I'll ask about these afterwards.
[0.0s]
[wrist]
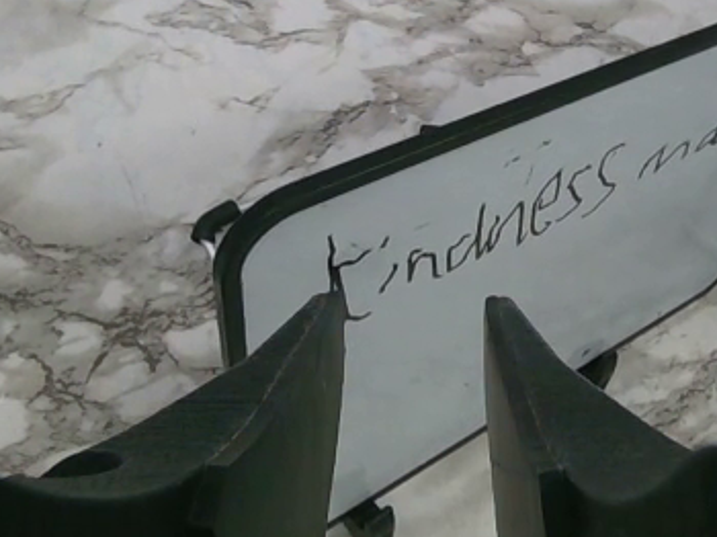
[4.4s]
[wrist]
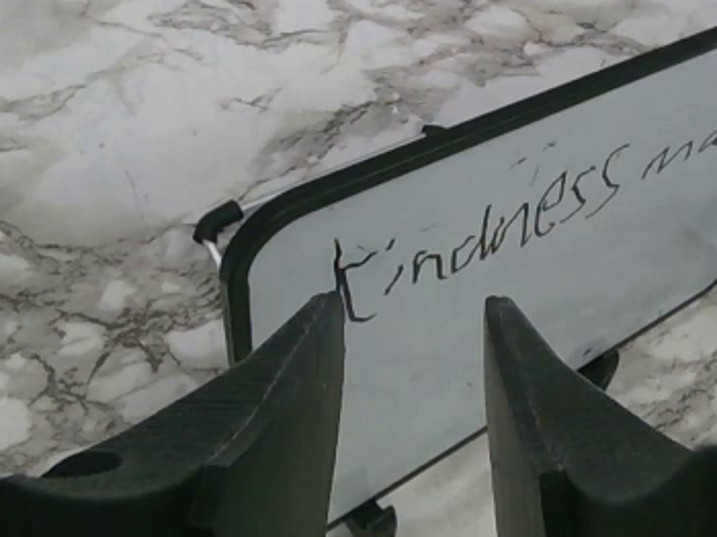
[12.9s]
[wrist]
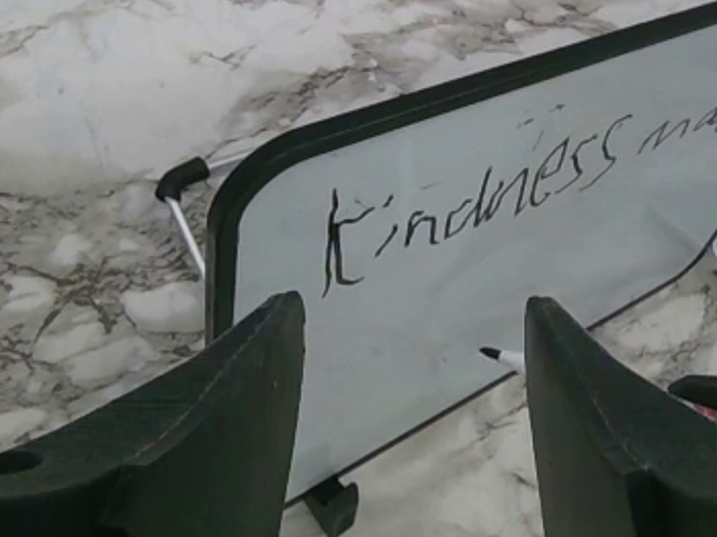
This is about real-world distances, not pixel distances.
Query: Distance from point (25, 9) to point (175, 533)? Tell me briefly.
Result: distance from point (175, 533) to point (25, 9) is roughly 34.6 centimeters
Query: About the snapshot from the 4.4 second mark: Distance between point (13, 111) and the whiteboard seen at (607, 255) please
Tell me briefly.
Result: Point (13, 111) and the whiteboard seen at (607, 255) are 27.5 centimeters apart.
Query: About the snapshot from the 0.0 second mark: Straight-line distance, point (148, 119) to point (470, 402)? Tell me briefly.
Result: As the crow flies, point (148, 119) to point (470, 402) is 20.6 centimeters.
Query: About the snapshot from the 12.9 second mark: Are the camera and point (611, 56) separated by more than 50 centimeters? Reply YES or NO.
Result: NO
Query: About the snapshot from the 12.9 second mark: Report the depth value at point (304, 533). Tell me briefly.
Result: The camera sees point (304, 533) at a depth of 35.5 centimeters.
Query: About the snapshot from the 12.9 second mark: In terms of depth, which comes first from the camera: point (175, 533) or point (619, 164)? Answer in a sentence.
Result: Of point (175, 533) and point (619, 164), the one in front from the camera's view is point (175, 533).
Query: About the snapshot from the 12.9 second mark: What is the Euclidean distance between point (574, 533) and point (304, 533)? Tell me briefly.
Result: Between point (574, 533) and point (304, 533), the distance is 27.9 centimeters.
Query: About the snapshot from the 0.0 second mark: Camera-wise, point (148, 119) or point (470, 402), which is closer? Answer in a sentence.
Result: In the comparison between point (148, 119) and point (470, 402), the closer to the camera is point (470, 402).
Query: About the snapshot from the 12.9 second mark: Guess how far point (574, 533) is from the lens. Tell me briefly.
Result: The depth of point (574, 533) is 9.2 centimeters.
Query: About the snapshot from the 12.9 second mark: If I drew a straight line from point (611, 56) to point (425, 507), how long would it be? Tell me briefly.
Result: The estimated distance from point (425, 507) to point (611, 56) is 23.7 centimeters.
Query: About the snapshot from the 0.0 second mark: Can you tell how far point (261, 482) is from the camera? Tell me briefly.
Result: The z-distance from the camera to point (261, 482) is 9.3 centimeters.
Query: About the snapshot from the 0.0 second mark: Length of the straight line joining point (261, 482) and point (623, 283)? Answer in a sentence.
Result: The direct distance between point (261, 482) and point (623, 283) works out to 28.4 centimeters.
